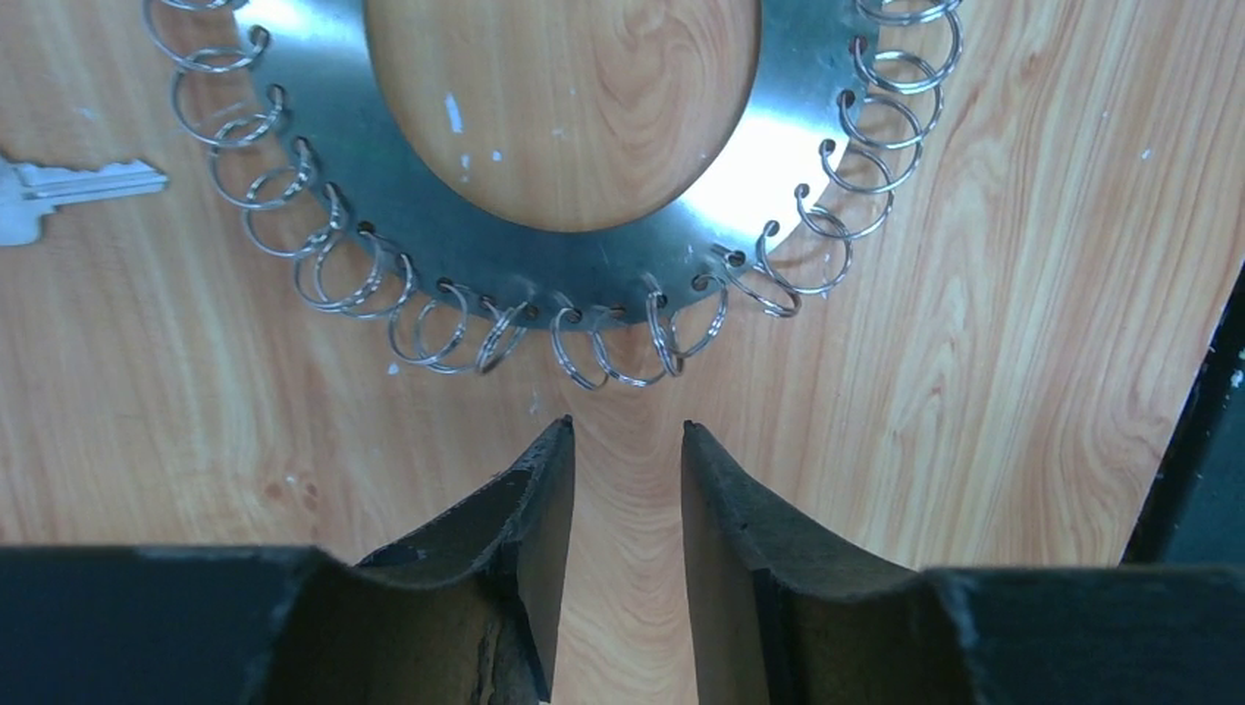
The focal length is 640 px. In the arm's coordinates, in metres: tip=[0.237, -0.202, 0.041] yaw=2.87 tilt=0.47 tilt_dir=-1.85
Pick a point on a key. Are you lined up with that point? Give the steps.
Key: pixel (40, 190)
Spot straight below the gripper: (627, 372)
Offset right in the picture ~ -0.141 m
Offset up in the picture ~ 0.050 m
Picture right, in the arm's axes = (cos(yaw), sin(yaw)) = (cos(2.87), sin(2.87)) = (-0.963, 0.268)
Picture up, in the arm's axes = (-sin(yaw), cos(yaw)) = (-0.268, -0.963)
Move = offset right * picture right + offset up * picture up = -0.141 * (-0.963, 0.268) + 0.050 * (-0.268, -0.963) = (0.122, -0.086) m
New position = tip + move = (0.237, -0.202) + (0.122, -0.086) = (0.359, -0.288) m
Length of the move = sqrt(0.122**2 + (-0.086)**2) = 0.149 m
Lined up (within 0.02 m)? 0.149 >= 0.02, so no
